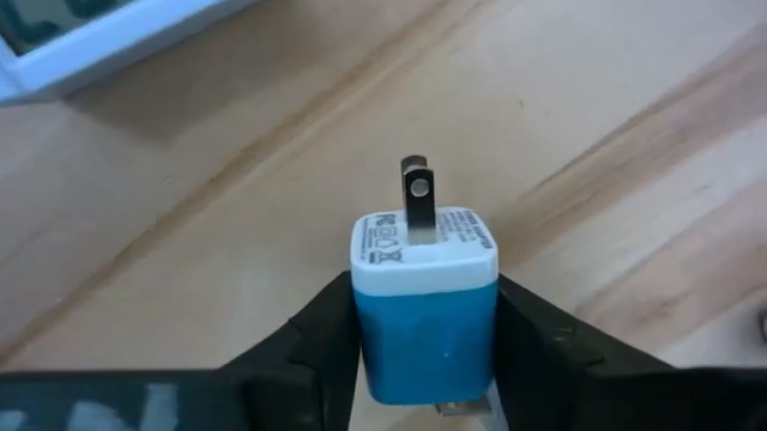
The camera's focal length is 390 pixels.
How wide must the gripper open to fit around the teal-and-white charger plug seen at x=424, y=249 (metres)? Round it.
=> 0.03 metres
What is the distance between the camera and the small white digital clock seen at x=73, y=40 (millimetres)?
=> 74 millimetres
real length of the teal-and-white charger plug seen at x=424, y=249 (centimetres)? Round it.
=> 6 centimetres
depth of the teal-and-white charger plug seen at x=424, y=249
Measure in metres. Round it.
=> 0.09 metres
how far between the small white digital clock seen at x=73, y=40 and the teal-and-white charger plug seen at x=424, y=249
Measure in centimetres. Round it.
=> 8 centimetres
